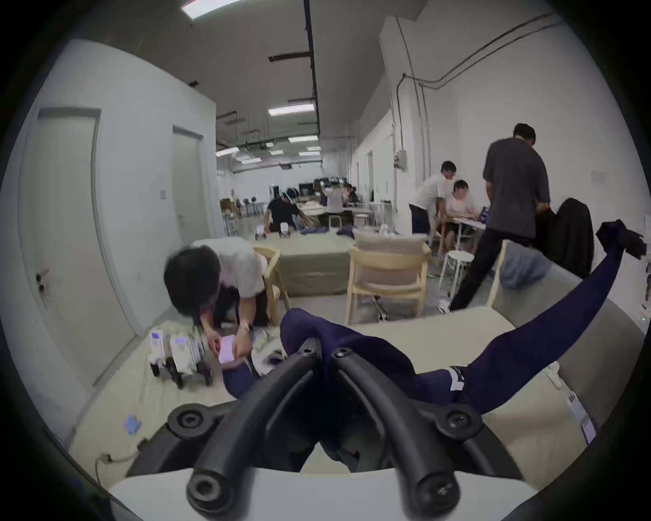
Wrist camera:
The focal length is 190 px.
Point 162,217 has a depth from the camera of 1.70 m.
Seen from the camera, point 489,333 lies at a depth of 0.65 m.
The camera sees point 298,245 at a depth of 2.09 m.
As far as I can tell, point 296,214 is 3.03 m from the camera.
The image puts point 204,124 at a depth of 2.26 m.
